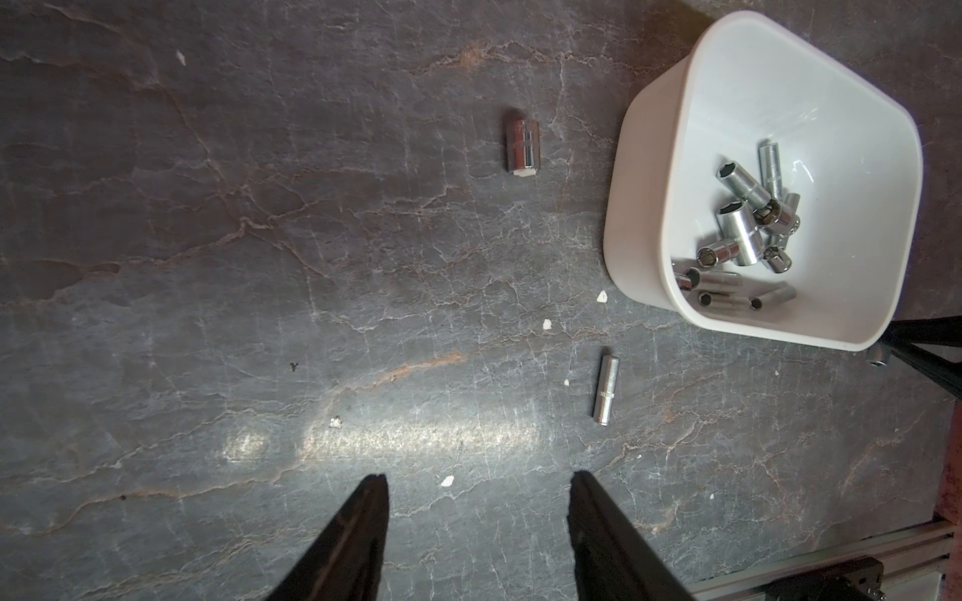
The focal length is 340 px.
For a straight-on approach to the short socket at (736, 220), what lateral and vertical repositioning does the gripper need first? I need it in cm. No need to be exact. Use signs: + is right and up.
(20, 2)
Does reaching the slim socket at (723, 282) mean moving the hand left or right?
right
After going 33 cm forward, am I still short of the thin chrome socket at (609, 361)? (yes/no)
no
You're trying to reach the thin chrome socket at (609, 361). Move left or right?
right
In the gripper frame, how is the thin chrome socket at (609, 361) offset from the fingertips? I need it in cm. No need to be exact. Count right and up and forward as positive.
(10, -6, 13)
